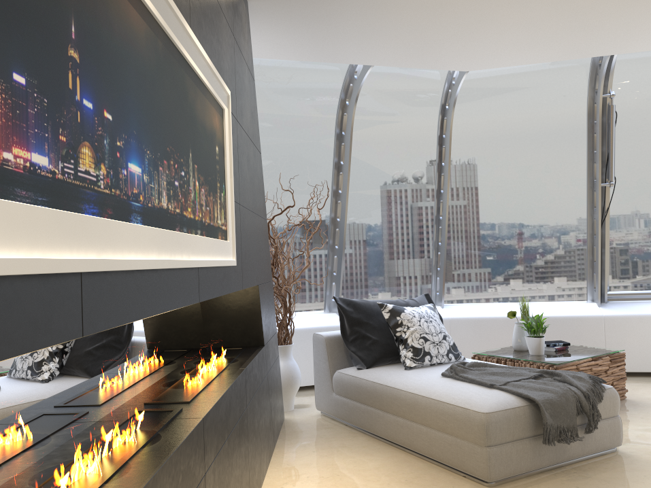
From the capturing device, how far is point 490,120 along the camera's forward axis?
639cm

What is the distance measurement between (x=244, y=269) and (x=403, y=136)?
372 centimetres

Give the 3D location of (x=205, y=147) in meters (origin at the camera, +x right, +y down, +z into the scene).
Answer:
(-0.45, -0.37, 2.28)

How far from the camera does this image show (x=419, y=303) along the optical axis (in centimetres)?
518

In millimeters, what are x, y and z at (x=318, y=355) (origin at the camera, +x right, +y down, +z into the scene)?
(-57, 932, 5027)

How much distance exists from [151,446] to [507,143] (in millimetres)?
5506

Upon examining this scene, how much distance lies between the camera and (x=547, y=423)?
3.41 m

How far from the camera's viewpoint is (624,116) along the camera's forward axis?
6.09 m

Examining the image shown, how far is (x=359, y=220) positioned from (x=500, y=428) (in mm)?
3447

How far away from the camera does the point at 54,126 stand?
1.04 meters

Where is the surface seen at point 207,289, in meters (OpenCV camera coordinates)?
(-0.44, 0.17, 2.25)

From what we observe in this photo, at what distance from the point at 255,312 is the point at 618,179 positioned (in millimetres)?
4429

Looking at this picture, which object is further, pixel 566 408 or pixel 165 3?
pixel 566 408

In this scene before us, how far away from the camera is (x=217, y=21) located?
2.66 m

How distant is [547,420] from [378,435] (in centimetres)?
128

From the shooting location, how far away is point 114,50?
1350 mm

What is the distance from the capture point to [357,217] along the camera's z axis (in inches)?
255

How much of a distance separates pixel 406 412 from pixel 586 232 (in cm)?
361

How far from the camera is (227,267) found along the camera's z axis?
267 cm

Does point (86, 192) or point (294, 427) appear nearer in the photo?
point (86, 192)

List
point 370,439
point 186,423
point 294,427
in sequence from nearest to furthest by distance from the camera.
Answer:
point 186,423, point 370,439, point 294,427

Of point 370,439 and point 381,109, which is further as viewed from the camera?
point 381,109

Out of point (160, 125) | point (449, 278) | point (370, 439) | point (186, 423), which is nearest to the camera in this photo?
point (160, 125)
